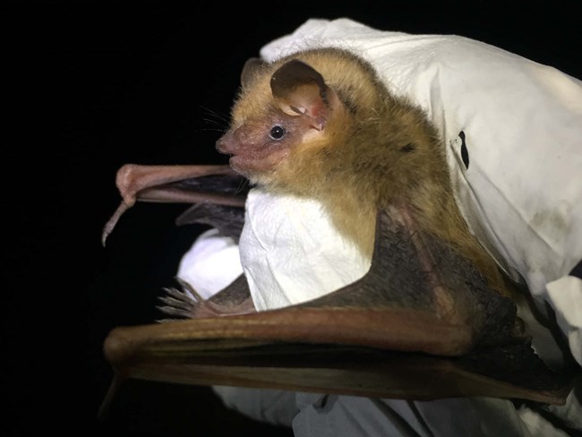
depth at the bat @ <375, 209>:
0.137m.
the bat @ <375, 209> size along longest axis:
0.085m.
